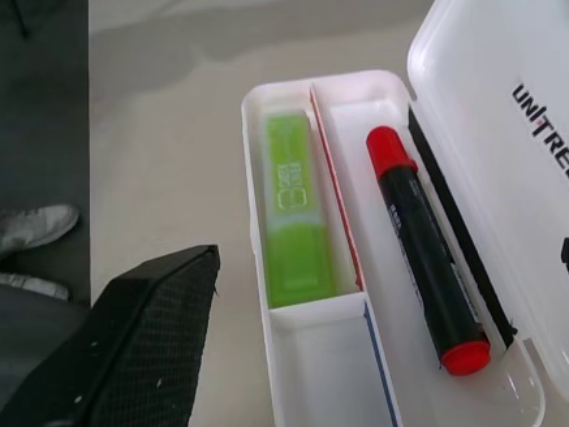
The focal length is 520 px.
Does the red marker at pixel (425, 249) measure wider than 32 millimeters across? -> No.
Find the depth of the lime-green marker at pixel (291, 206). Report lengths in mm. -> The camera is 224 millimeters from the lime-green marker at pixel (291, 206).
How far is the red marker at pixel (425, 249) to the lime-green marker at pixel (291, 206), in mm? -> Close to 62 millimeters.
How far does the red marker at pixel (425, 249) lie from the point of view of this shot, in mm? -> Depth: 203 millimeters.
